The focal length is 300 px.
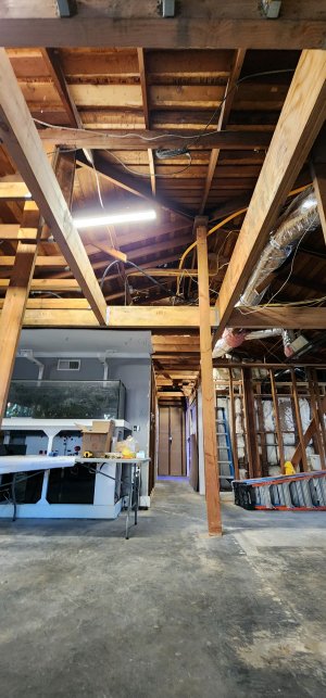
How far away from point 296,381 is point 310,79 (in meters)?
6.49

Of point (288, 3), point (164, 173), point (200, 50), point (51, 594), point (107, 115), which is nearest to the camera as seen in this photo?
point (288, 3)

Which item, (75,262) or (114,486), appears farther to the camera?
(114,486)

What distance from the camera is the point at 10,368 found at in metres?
2.05

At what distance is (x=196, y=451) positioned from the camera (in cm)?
668

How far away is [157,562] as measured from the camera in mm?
2150

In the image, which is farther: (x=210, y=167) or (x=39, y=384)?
(x=39, y=384)

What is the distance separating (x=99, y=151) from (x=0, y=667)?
3803 mm

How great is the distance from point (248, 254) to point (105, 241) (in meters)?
2.33

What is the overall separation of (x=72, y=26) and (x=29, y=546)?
3266 millimetres

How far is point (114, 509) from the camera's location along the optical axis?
3654mm

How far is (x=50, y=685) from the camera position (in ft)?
3.28

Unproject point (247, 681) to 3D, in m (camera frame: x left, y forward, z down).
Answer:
(-0.29, 1.03, 1.15)

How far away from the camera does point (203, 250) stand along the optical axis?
357 centimetres

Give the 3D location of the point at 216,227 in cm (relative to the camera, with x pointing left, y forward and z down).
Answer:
(-65, 363, -148)

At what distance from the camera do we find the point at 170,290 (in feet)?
17.5

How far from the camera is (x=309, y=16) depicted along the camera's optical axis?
1.07 metres

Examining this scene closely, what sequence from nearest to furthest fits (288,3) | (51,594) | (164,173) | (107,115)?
(288,3) → (51,594) → (107,115) → (164,173)

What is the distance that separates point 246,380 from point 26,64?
6.40 meters

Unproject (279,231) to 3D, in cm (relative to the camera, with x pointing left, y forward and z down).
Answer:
(-118, 302, -118)

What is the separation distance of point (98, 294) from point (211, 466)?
2208 mm

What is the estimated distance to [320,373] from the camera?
747cm

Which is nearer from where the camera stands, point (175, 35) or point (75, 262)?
point (175, 35)
